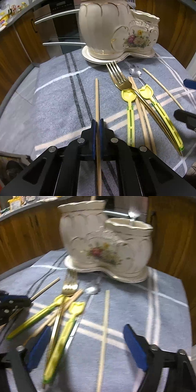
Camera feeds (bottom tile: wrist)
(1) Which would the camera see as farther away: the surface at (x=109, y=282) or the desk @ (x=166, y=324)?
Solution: The surface at (x=109, y=282) is deeper.
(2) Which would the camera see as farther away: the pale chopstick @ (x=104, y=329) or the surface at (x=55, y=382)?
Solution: The pale chopstick @ (x=104, y=329) is deeper.
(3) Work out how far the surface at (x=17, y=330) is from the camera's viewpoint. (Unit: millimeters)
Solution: About 134 mm from the camera.
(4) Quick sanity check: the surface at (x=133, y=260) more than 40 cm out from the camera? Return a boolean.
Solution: false
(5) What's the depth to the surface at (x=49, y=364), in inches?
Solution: The depth is 4 in.
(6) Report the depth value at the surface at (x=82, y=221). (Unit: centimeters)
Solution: It's 14 cm away.
